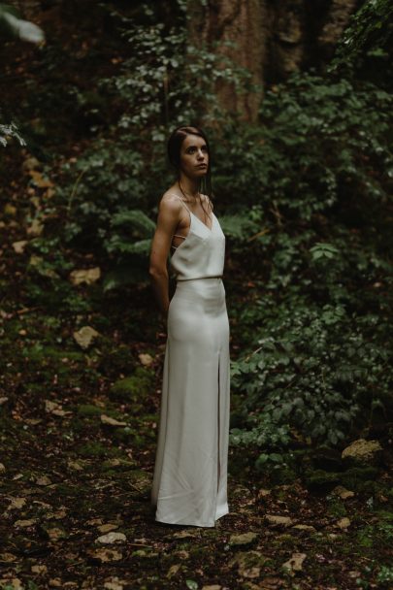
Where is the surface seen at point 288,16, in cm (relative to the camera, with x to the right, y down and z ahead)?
(144, -436, 1047)

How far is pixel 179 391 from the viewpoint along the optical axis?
404cm

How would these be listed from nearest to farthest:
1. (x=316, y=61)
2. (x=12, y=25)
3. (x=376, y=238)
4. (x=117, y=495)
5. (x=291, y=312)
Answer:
(x=12, y=25), (x=117, y=495), (x=291, y=312), (x=376, y=238), (x=316, y=61)

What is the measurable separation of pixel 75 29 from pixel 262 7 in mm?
3819

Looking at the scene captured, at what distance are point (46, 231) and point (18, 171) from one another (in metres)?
1.38

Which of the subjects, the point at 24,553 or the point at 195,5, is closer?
the point at 24,553

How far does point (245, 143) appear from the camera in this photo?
28.3ft

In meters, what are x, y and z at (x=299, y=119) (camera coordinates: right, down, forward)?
(1.28, -2.18, 8.34)

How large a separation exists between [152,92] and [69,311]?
2.78 meters

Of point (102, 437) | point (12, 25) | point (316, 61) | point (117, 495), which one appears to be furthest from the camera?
point (316, 61)

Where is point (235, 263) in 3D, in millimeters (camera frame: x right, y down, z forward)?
(504, -410, 8711)

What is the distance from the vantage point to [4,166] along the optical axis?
32.0 ft

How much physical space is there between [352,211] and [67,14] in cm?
667

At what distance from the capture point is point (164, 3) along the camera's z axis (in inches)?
433

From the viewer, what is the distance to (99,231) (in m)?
8.14

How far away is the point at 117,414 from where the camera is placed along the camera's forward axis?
6289 mm

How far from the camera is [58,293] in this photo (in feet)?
26.1

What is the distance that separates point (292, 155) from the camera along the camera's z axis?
9023 mm

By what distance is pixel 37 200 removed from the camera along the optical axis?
362 inches

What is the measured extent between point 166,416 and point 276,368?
226 cm

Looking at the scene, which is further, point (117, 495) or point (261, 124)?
point (261, 124)

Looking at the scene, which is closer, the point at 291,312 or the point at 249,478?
the point at 249,478

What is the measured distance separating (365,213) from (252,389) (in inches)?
174
